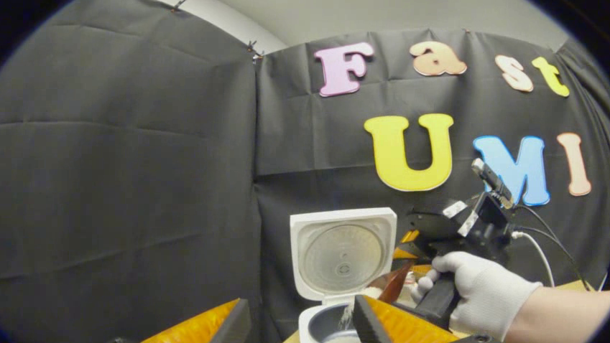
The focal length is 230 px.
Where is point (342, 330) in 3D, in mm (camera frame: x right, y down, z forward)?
(109, 491, 482)

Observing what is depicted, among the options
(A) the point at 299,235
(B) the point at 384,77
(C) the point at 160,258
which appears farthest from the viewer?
(B) the point at 384,77

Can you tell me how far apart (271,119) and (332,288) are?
37.10 inches

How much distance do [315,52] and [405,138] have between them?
0.760m

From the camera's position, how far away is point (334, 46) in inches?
44.41

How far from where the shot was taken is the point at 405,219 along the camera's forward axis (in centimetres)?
84.3

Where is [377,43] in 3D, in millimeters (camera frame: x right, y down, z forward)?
(389, -809, 1024)

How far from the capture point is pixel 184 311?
60.8 cm

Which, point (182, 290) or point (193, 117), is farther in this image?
point (193, 117)

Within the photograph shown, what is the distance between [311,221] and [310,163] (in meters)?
0.556

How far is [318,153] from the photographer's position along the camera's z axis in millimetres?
1034

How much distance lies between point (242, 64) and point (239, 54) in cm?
9.4

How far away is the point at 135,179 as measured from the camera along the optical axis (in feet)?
1.967

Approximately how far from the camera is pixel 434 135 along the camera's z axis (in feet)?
2.706

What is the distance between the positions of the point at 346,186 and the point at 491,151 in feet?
2.191

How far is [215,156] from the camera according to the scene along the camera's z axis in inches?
36.85

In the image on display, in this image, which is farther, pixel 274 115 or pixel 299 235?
pixel 274 115

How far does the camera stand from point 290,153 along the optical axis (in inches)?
42.67

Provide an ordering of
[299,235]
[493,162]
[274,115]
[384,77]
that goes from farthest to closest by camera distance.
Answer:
[274,115] > [384,77] > [493,162] > [299,235]

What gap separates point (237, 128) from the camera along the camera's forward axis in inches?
42.48

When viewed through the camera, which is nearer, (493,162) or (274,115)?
(493,162)

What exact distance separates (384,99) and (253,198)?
812mm

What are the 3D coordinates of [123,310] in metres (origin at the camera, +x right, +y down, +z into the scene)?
(-0.577, 0.465, 0.416)
